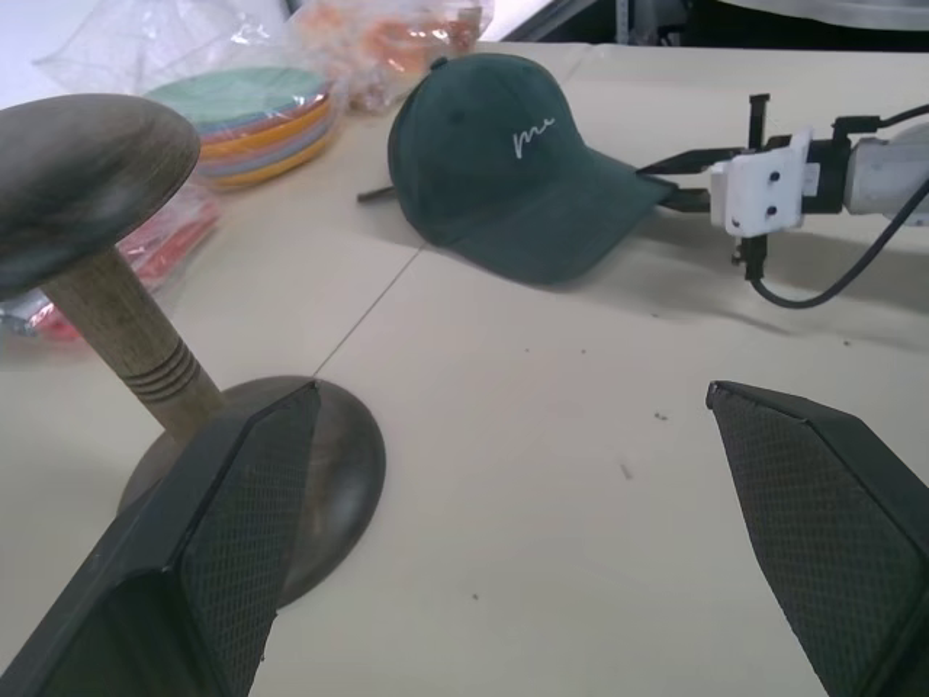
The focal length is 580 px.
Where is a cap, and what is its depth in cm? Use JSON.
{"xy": [498, 180], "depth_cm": 42.6}
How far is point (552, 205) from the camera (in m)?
0.42
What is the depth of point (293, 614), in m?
0.27
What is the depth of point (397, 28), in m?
0.66
